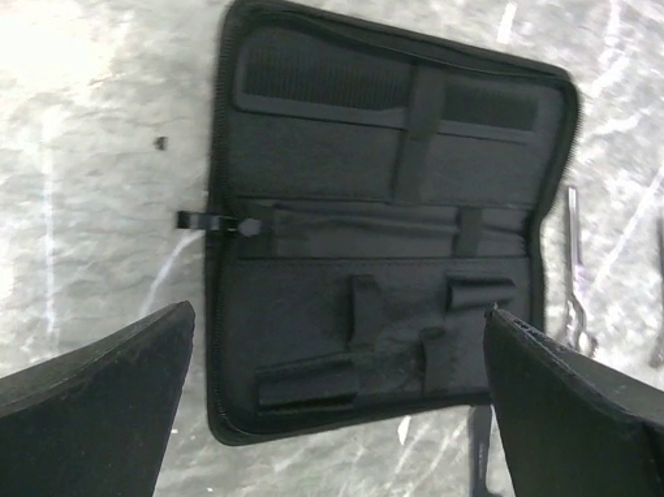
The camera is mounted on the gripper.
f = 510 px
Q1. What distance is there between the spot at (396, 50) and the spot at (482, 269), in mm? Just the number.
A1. 144

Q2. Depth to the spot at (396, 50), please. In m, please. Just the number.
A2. 0.254

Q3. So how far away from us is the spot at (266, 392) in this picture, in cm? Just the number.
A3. 25.5

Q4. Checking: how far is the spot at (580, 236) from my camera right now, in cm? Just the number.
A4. 36.5

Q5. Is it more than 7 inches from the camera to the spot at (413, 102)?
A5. yes

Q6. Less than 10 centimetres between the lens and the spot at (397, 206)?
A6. no

